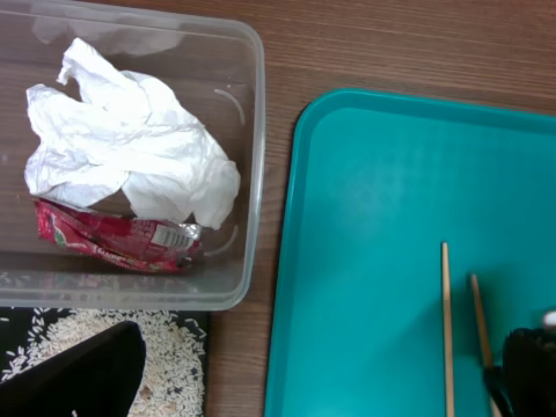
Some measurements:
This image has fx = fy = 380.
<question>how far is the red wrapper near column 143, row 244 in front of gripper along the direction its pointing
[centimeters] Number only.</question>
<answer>19.2</answer>
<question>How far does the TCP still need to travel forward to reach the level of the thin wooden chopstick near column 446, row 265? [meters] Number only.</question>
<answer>0.223</answer>
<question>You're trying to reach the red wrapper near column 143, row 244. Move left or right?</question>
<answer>left</answer>
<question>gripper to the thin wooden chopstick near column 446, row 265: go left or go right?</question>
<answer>right</answer>
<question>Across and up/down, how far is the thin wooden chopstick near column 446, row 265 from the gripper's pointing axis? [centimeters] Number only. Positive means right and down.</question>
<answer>[11.4, 13.0]</answer>
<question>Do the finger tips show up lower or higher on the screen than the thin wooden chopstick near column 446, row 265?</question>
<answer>lower</answer>
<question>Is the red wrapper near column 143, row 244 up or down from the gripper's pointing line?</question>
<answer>down</answer>
